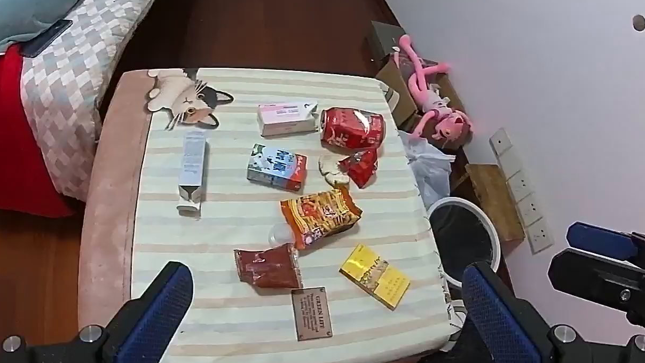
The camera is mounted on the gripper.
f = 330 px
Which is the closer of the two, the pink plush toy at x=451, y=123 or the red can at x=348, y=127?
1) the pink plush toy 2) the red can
2
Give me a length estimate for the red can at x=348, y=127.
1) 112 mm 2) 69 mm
1
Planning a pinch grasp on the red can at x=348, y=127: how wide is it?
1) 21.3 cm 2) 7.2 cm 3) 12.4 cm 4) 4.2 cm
2
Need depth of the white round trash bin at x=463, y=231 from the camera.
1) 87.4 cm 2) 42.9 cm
1
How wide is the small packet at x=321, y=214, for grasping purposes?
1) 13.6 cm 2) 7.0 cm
2
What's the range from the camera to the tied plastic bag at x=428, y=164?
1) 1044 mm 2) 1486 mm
1
